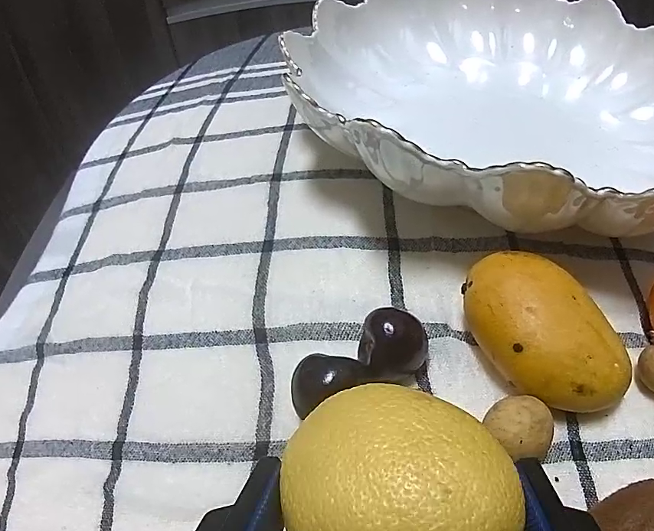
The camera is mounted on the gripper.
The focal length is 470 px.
Prompt: depth from camera for the mango @ column 545, row 343
Use a full sentence.
Response: Measured from the camera, the mango @ column 545, row 343 is 14.7 centimetres away.

Prompt: At what distance from the camera does the big yellow citrus @ column 403, row 504 appear? Use a full sentence.
Response: In camera coordinates, the big yellow citrus @ column 403, row 504 has a depth of 7.8 centimetres.

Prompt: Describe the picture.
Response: A gripper is at a yellow citrus fruit on a checked tablecloth, with a mango, two dark shiny fruits, small tan round items and a white bowl nearby.

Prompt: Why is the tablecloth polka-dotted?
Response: It isn't; it's checked.

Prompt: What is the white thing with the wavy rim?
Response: It's a glossy scalloped bowl with a thin metallic-looking edge.

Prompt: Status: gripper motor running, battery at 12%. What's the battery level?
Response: 12%.

